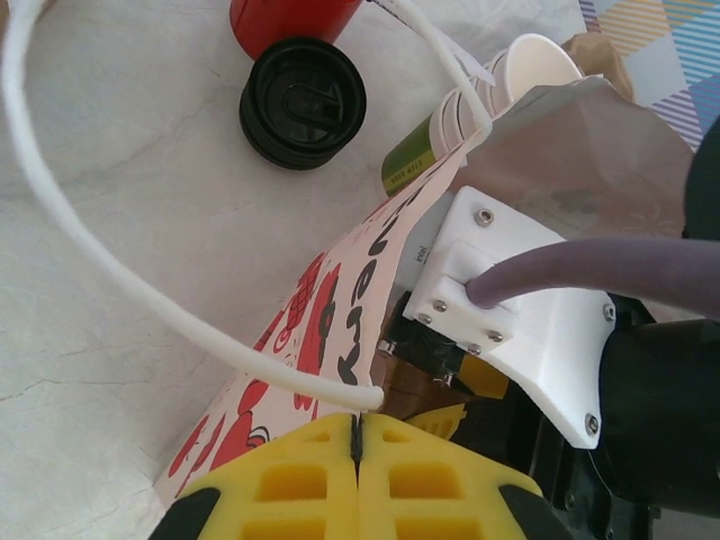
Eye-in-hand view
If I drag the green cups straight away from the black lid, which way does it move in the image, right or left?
right

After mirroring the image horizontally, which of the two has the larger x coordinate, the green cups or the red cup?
the red cup

